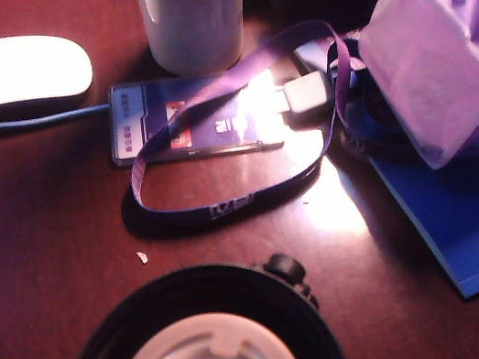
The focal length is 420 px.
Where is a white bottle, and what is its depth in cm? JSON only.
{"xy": [193, 34], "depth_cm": 25.7}
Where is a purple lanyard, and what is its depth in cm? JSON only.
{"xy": [313, 29], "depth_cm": 27.8}
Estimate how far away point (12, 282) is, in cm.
21.2
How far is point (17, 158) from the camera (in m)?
0.251
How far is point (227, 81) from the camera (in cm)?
27.2
